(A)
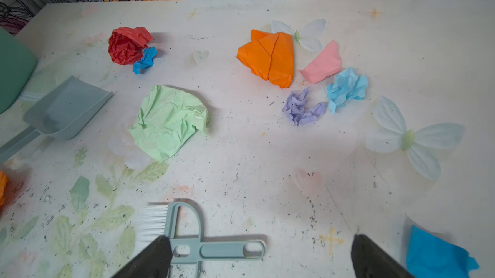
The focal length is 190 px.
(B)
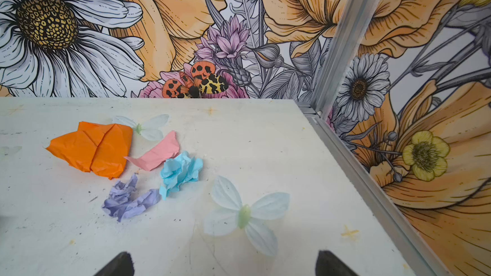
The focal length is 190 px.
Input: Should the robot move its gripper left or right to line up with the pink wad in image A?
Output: right
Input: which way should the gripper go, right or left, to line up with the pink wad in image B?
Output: left
